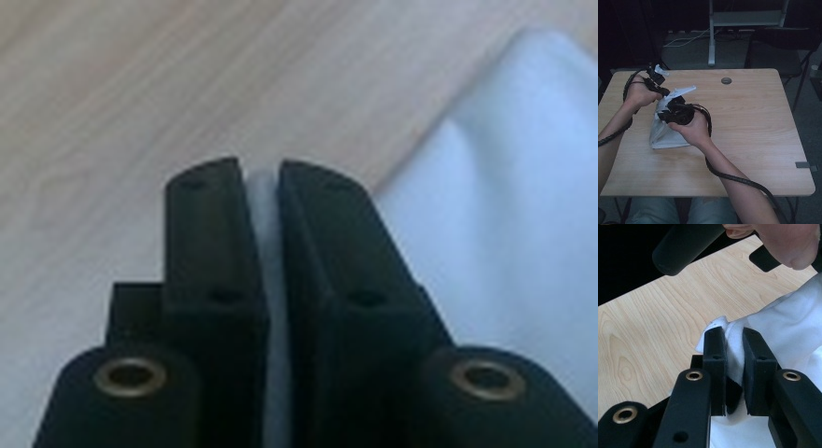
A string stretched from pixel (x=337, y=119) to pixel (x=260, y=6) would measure 1.6 inches.
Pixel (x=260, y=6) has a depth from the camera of 9.7 inches.
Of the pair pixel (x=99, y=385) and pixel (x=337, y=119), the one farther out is pixel (x=337, y=119).
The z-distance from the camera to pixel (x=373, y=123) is 9.2 inches.
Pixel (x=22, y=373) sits 8.7 inches from the camera.
